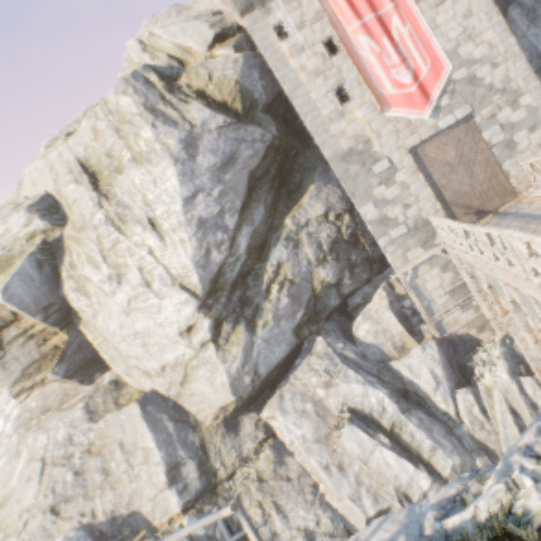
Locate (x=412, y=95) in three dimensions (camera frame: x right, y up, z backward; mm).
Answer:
(5694, 7033, -22584)

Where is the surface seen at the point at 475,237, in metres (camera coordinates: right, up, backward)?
(5.33, 0.88, -14.58)

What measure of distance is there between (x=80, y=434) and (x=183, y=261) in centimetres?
938

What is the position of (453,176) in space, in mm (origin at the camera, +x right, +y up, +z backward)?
(7524, 3898, -23113)

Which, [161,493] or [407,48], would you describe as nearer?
[407,48]

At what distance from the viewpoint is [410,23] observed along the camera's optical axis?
22402 mm

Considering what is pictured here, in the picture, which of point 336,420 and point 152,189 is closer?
point 336,420

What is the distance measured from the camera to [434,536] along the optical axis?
5917 millimetres

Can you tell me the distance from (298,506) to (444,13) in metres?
19.9

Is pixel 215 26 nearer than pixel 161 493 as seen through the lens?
No

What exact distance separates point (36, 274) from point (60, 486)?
907 centimetres

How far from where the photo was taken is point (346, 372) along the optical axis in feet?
76.7

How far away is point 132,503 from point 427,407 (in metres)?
12.1

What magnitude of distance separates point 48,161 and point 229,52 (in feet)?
32.7

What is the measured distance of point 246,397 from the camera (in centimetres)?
2451

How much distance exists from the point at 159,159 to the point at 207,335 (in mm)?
7312

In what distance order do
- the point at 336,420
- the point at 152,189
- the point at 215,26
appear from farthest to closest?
the point at 215,26, the point at 152,189, the point at 336,420

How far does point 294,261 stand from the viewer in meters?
24.9

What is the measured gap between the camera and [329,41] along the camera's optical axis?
80.1 ft

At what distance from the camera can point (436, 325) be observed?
23699 millimetres

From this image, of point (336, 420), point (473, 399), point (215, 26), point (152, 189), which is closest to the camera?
point (473, 399)

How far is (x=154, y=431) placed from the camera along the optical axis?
25.7m

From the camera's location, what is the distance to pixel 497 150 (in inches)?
887
